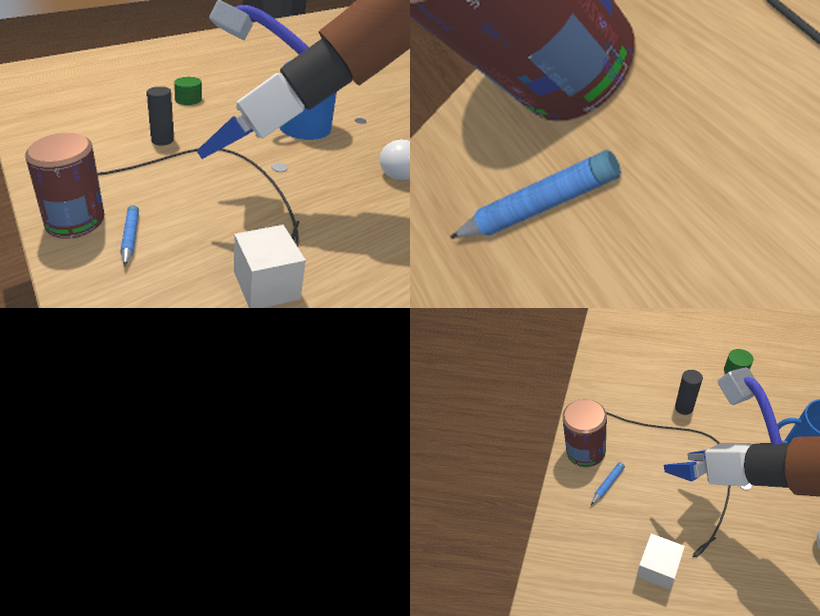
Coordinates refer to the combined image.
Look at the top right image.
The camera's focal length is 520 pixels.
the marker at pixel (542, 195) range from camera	0.25 m
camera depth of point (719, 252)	0.22 m
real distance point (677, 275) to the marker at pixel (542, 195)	0.08 m
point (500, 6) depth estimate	0.21 m
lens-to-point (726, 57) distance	0.25 m
